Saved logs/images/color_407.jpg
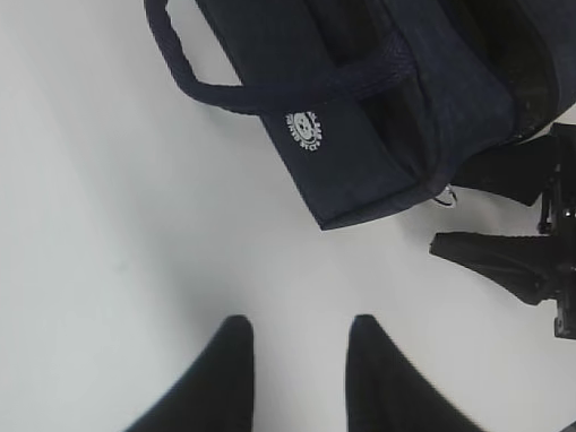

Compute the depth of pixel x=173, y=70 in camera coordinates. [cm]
27.3 centimetres.
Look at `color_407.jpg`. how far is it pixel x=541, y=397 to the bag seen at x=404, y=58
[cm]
31.9 centimetres.
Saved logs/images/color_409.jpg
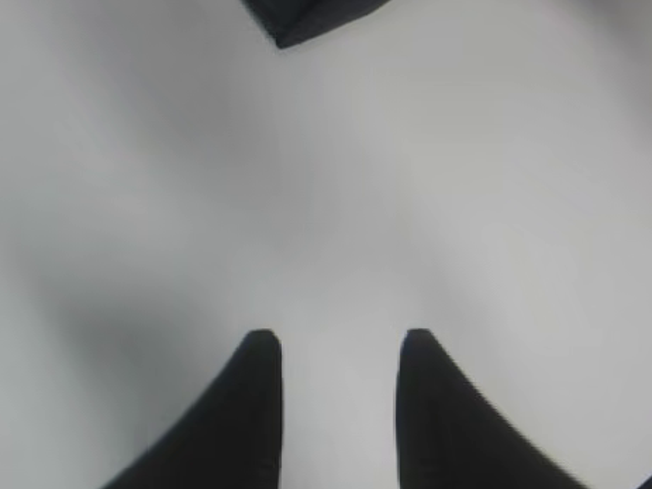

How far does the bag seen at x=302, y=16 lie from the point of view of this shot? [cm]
22.5 centimetres.
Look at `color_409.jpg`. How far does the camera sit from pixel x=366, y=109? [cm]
25.7 centimetres.
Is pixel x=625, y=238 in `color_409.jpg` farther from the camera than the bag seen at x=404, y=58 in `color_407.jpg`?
Yes.
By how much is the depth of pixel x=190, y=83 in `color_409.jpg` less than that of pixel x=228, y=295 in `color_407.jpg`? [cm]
15.5 centimetres.
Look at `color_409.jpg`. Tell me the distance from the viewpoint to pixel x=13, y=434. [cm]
23.5 centimetres.
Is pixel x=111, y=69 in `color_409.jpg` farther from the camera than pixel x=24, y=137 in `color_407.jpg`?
No.
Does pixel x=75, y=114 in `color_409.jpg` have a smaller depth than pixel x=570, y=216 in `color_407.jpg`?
Yes.
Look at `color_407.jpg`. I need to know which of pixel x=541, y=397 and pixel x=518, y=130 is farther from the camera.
Pixel x=541, y=397.
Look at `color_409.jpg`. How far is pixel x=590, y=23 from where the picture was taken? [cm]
27.6 centimetres.
